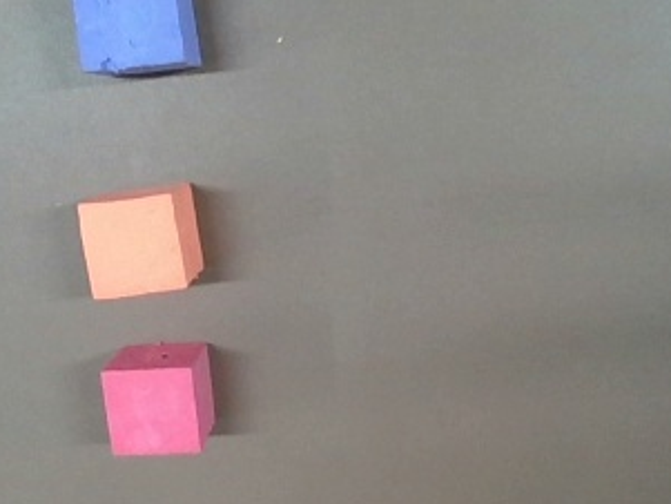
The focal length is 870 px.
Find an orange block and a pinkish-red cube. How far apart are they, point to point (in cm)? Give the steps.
Orange block: pixel (141, 235), depth: about 52.4 cm
Pinkish-red cube: pixel (157, 384), depth: about 55.4 cm
Gap across the image: about 9.1 cm
Depth gap = 55.4 - 52.4 = 3.0 cm
Straight-line distance = sqrt(gap across the image^2 + depth gap^2) = sqrt(9.1^2 + 3.0^2) = 9.6 cm
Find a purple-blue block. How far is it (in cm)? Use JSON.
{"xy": [137, 27], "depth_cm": 49.5}
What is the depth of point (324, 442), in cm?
62.3
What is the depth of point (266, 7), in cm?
54.4
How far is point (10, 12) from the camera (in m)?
0.550
